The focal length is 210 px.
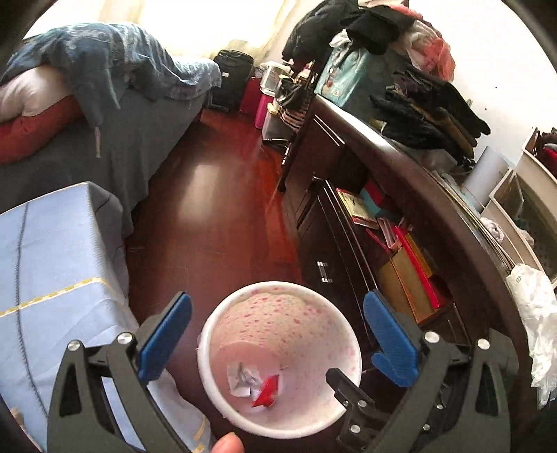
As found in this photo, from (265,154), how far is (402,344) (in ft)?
5.645

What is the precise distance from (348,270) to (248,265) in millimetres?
425

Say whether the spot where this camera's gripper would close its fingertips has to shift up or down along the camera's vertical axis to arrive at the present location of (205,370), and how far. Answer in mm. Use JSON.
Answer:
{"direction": "down", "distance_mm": 113}

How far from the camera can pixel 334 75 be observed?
2.497 feet

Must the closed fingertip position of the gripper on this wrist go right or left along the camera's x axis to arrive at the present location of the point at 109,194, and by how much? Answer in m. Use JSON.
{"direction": "left", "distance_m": 0.295}

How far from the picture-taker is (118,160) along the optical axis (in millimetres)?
403

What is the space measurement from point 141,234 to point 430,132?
1013 millimetres

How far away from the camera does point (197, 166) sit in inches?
47.30

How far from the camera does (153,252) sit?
2.346ft

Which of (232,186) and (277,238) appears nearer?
(277,238)

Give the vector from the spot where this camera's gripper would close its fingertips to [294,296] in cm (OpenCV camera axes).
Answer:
(2.3, 6.5, 18.8)

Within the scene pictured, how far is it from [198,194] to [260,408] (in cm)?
97.7

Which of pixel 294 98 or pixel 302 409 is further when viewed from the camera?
pixel 294 98

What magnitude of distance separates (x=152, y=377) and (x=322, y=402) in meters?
0.300

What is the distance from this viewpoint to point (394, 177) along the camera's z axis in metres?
0.455

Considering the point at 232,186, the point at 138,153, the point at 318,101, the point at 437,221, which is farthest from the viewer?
the point at 232,186

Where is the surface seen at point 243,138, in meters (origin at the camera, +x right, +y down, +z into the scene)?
(-0.316, -0.819, 1.738)

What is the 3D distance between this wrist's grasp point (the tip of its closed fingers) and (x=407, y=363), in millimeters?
88

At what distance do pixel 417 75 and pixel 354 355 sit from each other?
0.648m

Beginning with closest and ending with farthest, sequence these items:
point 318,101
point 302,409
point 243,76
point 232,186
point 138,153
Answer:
point 302,409 < point 138,153 < point 318,101 < point 232,186 < point 243,76

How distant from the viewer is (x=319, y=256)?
2.463 feet

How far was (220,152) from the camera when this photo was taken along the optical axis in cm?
141.8

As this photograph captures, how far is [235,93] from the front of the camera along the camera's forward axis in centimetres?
201.8

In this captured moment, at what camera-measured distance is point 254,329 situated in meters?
0.401

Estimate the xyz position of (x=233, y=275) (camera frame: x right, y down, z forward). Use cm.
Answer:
(-17.8, 16.8, 79.6)

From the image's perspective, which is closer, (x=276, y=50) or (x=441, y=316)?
(x=441, y=316)

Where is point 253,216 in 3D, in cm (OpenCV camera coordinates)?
(-13.1, -7.7, 107.5)
